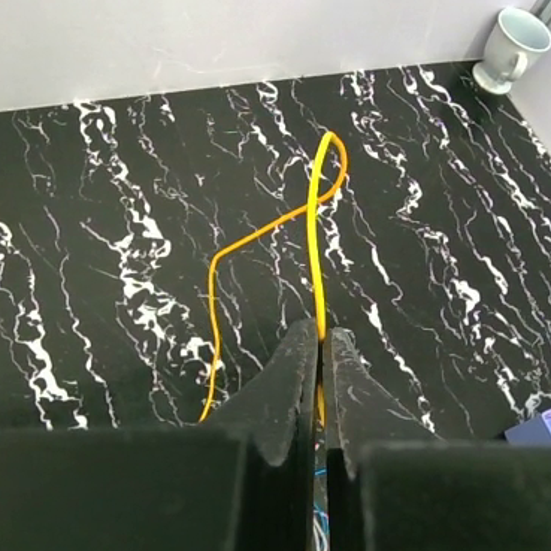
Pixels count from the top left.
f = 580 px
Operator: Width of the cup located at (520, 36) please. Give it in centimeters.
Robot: 7.3
